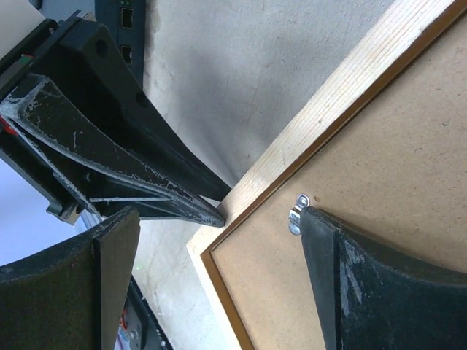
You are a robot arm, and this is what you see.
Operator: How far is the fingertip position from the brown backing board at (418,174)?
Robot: roughly 8.2 cm
